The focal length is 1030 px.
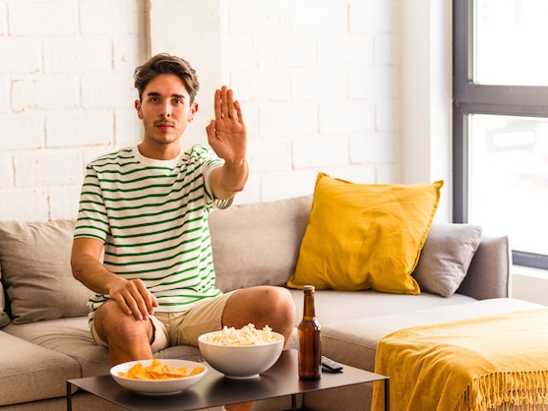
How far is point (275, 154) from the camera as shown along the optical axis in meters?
4.37

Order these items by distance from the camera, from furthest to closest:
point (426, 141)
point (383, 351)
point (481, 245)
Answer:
point (426, 141) → point (481, 245) → point (383, 351)

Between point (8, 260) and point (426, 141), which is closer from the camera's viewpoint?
point (8, 260)

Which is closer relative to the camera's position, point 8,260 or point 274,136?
point 8,260

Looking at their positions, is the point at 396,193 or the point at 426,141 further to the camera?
the point at 426,141

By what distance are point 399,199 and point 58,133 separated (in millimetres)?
1298

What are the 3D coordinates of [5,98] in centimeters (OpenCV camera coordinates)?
(-96, -38, 369)

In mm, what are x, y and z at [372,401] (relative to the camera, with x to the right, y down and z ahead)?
(290, 578, 3038)

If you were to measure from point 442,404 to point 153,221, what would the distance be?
3.30ft

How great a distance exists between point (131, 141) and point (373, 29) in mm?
1294

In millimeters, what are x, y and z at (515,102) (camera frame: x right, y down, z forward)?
(1013, -432, 4340)

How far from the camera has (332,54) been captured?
450 centimetres

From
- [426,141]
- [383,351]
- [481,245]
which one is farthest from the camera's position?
[426,141]

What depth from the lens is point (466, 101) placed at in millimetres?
4581

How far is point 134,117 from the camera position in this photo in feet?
13.0

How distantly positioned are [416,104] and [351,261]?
1129 millimetres

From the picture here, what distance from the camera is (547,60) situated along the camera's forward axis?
4244 mm

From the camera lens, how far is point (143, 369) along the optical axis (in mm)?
2371

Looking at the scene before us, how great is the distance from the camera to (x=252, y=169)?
170 inches

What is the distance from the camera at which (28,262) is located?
3435 millimetres

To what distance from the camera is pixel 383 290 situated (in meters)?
3.81

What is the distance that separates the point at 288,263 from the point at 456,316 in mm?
770

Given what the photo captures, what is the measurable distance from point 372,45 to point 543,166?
3.06 feet
